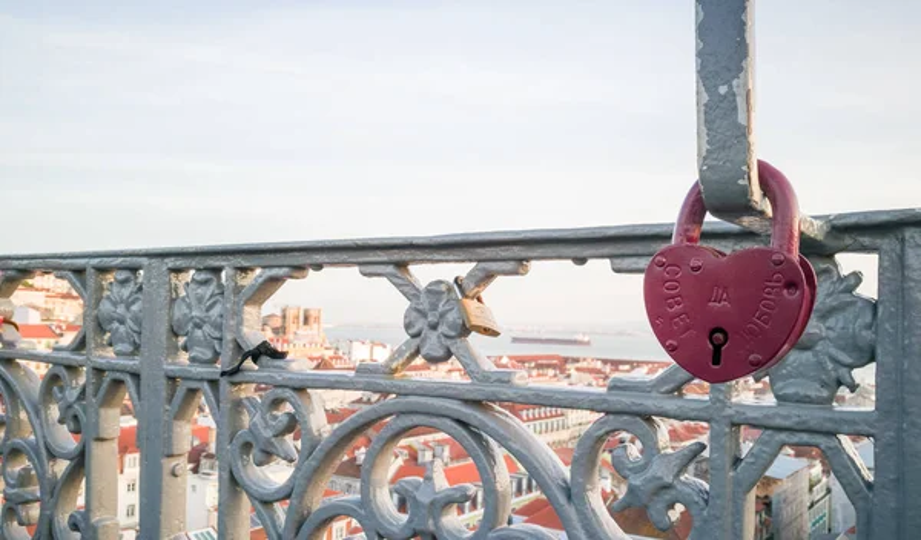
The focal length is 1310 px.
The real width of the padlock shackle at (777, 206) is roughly 5.6 cm.
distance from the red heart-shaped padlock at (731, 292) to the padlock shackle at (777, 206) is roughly 5.2 cm
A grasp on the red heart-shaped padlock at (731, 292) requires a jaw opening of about 7.4 cm.
